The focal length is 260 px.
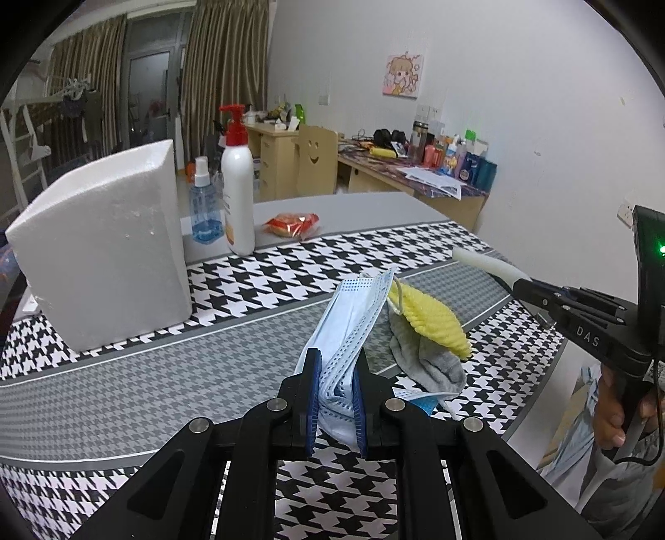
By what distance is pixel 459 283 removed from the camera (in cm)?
35.5

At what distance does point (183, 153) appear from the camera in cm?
273.3

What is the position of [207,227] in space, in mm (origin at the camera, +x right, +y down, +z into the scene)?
(-189, -92, 339)

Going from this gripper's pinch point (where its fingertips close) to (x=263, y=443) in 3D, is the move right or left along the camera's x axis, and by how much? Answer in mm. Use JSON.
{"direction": "left", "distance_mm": 19}

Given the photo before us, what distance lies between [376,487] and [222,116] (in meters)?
3.856

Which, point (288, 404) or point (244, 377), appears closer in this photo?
point (288, 404)

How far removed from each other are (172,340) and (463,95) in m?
1.461

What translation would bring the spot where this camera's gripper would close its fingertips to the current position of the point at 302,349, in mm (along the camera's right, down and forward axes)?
(-30, 21, 106)

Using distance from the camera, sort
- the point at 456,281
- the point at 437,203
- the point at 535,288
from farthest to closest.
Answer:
the point at 437,203, the point at 456,281, the point at 535,288

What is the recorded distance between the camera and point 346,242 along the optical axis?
39.5cm

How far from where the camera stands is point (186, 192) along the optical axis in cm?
238.0

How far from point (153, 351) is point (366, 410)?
0.751ft

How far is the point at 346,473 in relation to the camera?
0.497 ft

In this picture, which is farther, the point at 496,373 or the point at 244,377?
the point at 496,373

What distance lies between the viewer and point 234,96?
2554 mm

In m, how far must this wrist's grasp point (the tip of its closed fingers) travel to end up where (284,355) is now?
0.110

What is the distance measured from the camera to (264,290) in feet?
0.953

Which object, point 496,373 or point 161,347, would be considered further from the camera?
point 496,373

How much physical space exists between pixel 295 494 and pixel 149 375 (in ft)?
0.539

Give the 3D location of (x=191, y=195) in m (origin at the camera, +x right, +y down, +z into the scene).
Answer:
(-0.206, -0.135, 0.310)

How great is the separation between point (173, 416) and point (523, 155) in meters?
1.331

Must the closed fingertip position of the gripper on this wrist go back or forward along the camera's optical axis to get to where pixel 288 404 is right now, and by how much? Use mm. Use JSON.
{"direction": "back", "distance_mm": 56}

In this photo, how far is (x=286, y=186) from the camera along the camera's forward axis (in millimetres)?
1783

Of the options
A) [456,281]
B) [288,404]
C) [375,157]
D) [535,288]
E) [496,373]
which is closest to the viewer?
[288,404]

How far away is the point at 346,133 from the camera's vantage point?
172.5cm

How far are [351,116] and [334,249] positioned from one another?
1748 mm

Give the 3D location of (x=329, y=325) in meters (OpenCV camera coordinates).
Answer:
(-0.003, 0.018, 0.130)
